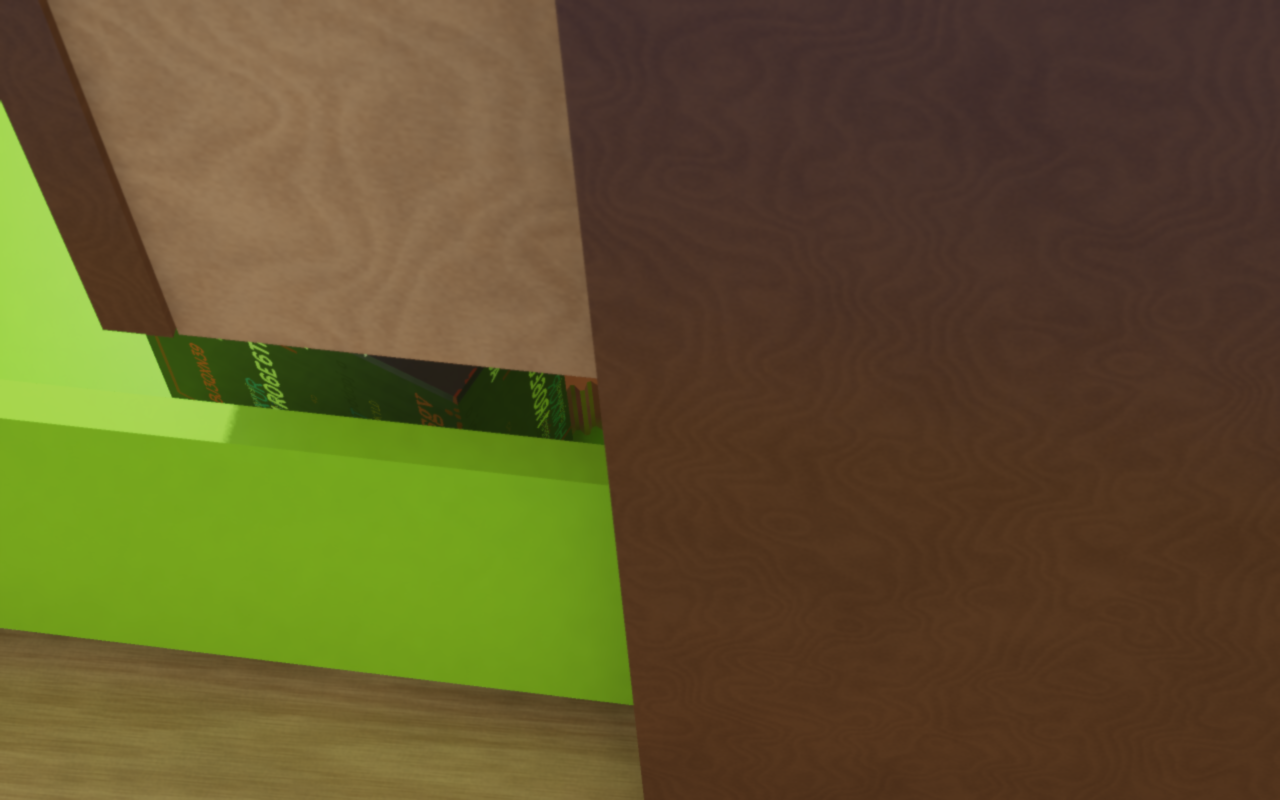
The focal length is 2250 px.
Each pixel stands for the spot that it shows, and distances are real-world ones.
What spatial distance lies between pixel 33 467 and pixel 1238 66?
0.25 m

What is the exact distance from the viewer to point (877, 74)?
0.847 ft

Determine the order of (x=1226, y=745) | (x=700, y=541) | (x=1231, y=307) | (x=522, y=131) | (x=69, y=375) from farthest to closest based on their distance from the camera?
(x=69, y=375)
(x=1226, y=745)
(x=700, y=541)
(x=522, y=131)
(x=1231, y=307)

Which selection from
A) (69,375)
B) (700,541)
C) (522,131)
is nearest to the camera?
(522,131)

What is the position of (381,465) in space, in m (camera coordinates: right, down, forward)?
(-0.046, 0.012, 0.397)

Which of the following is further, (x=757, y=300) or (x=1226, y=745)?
(x=1226, y=745)

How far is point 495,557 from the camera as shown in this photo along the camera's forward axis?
0.42m

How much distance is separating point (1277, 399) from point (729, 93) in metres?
0.09

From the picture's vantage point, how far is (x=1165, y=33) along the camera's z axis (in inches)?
9.65

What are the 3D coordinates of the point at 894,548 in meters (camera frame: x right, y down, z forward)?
(0.040, 0.023, 0.354)

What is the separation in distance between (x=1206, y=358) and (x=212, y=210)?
0.15m

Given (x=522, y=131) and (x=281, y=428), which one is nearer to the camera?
(x=522, y=131)

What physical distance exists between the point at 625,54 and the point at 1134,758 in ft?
0.66

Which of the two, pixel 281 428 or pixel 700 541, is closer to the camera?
pixel 700 541

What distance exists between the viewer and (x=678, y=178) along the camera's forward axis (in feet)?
0.92

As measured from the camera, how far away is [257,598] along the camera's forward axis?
453mm

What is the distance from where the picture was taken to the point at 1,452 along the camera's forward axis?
415 mm

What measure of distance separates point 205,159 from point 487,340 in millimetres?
56

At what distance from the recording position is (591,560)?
1.366 feet

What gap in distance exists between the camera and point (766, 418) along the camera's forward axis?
0.33m

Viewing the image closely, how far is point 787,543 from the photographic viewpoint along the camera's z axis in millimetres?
358

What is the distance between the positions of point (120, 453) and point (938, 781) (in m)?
0.17

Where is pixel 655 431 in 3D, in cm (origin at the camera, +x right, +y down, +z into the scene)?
(0.2, 0.5, 33.4)
